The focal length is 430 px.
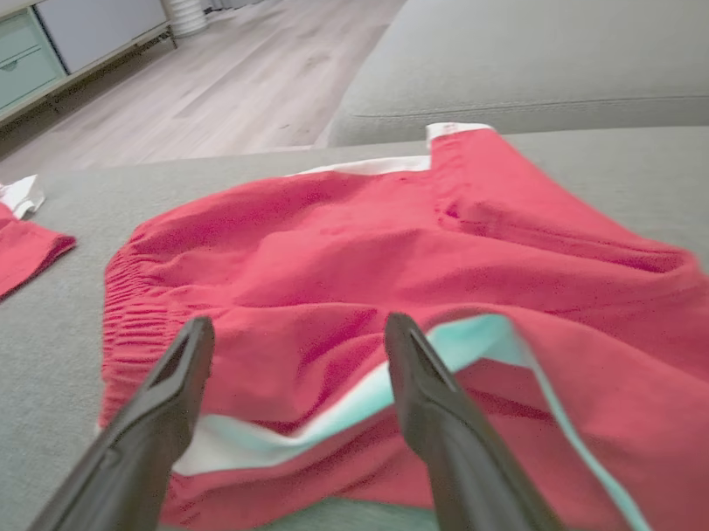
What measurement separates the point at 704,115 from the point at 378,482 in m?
0.471

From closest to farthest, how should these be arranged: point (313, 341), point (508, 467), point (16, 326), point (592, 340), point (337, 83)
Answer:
point (508, 467)
point (592, 340)
point (313, 341)
point (16, 326)
point (337, 83)

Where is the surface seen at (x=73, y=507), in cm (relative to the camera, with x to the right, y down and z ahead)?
(-4.1, 3.6, 5.6)

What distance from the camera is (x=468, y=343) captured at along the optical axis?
0.139m

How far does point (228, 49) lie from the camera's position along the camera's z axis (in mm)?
2391

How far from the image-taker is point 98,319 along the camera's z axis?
23.7 centimetres

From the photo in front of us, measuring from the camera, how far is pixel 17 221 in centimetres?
34.3

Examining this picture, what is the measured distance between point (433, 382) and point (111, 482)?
6.1 cm

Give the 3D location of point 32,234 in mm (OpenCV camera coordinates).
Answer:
(-259, -26, 316)

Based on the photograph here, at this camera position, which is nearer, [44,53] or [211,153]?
[211,153]

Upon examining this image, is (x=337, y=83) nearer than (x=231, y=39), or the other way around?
(x=337, y=83)

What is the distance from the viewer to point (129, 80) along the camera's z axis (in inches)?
91.04

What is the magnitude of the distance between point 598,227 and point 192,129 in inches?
63.14

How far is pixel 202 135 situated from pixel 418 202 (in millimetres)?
1412

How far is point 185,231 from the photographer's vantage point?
0.224m

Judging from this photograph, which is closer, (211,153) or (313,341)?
(313,341)

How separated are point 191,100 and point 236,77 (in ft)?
0.831

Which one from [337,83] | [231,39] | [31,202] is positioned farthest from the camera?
[231,39]

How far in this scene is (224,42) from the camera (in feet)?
8.355

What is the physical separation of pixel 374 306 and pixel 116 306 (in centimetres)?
11.5

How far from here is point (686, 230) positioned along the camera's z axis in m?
0.235

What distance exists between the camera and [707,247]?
0.732 ft

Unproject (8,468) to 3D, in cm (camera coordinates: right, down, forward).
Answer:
(-16.5, 9.7, 17.7)
